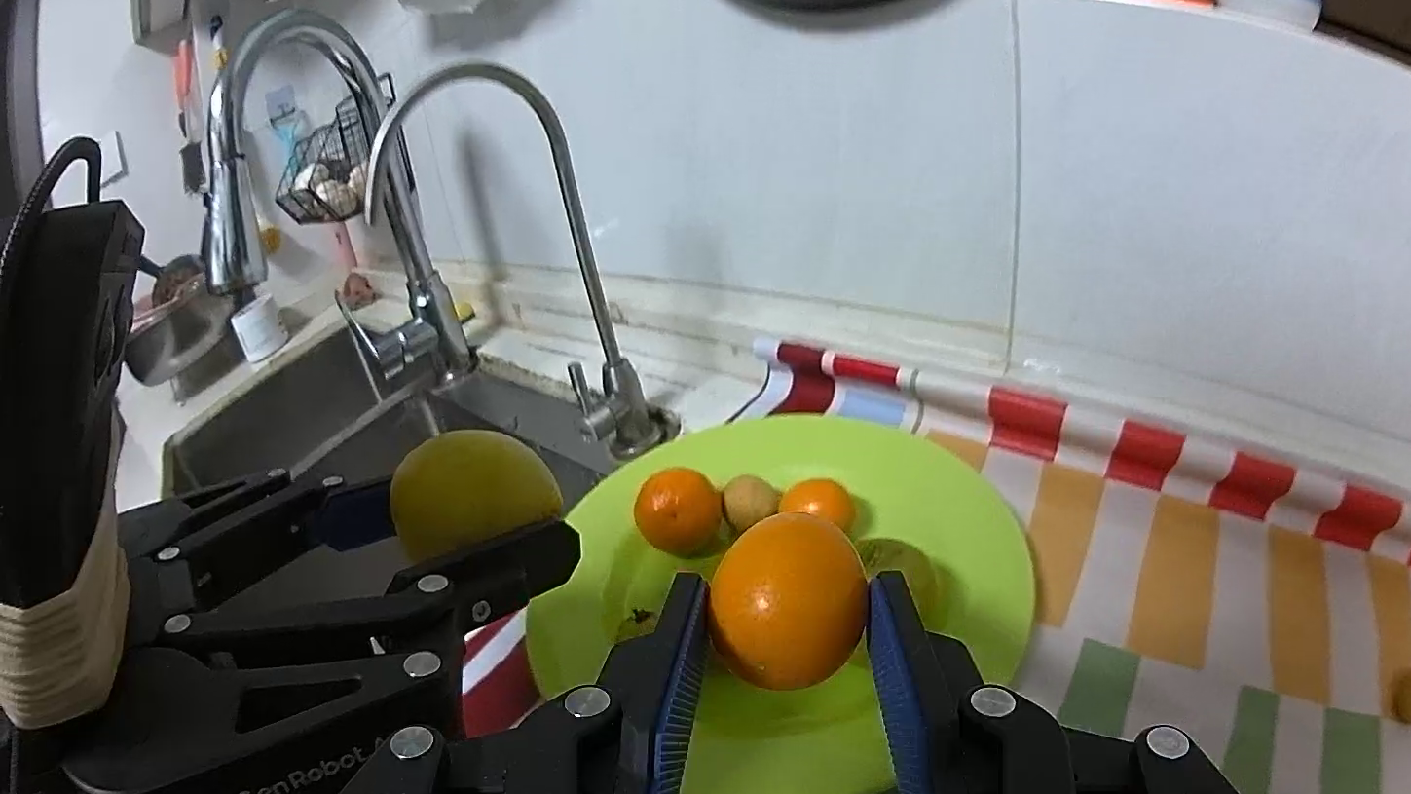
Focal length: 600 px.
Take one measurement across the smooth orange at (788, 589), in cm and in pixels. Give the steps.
True size ≈ 3.5 cm
Endpoints: (781, 688), (794, 513)
Size in the image = √((794 - 781)² + (688 - 513)²) = 175 px
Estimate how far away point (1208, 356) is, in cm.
25.5
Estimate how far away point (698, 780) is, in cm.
17.9
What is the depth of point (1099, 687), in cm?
20.2
